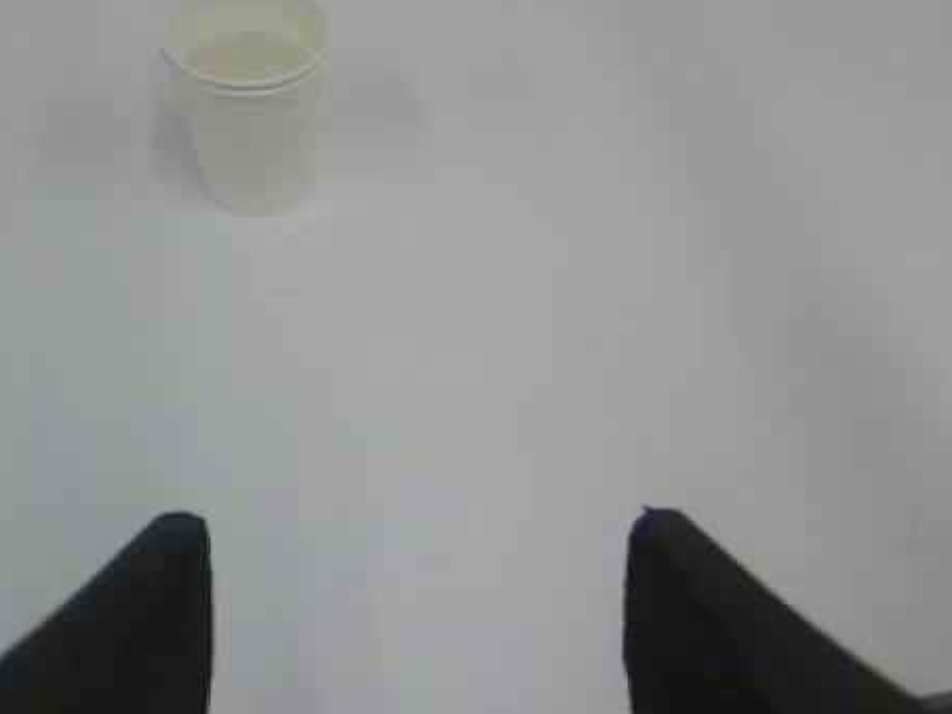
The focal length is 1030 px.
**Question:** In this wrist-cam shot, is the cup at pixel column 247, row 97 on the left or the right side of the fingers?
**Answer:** From what I can see, left.

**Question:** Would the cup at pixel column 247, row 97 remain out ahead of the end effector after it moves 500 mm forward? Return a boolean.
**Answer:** False

